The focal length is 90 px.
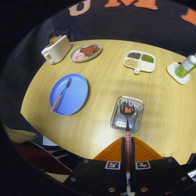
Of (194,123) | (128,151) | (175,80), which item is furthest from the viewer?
(175,80)

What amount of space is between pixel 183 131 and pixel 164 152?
12.9 centimetres

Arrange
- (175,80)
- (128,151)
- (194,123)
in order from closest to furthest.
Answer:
1. (128,151)
2. (194,123)
3. (175,80)

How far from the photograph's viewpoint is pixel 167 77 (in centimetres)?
30.3

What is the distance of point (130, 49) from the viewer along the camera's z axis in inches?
16.61

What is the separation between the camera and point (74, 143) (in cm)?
31.1

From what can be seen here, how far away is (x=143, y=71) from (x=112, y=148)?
374 mm

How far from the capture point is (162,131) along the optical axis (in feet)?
0.768

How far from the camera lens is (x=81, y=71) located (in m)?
0.427

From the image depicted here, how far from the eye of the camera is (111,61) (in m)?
0.410

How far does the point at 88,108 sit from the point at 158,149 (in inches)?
12.53

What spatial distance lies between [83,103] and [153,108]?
0.850 ft

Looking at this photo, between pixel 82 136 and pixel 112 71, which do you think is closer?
pixel 82 136

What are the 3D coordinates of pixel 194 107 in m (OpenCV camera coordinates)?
(0.418, 0.044, 0.215)

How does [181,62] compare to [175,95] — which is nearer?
[175,95]

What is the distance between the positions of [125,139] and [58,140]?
0.351 metres

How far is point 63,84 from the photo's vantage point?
0.410 meters

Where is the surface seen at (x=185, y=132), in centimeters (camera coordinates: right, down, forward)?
(33.2, 16.5, 19.6)

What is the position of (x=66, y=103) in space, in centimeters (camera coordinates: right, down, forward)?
(-13.9, 2.5, 37.1)

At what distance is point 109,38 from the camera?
1.856 feet

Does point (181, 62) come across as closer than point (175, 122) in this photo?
No

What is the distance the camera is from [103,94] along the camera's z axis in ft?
1.139

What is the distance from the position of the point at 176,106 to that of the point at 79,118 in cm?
39.2
